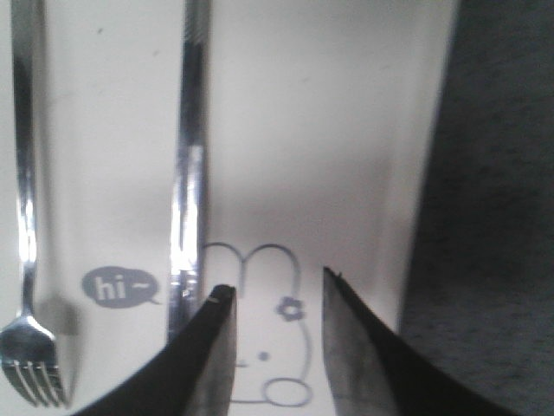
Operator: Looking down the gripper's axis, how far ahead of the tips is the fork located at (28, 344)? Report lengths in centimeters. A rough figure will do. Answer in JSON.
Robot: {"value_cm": 4}
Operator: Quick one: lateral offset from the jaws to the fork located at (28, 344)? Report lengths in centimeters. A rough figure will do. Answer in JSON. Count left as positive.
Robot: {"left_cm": 10}
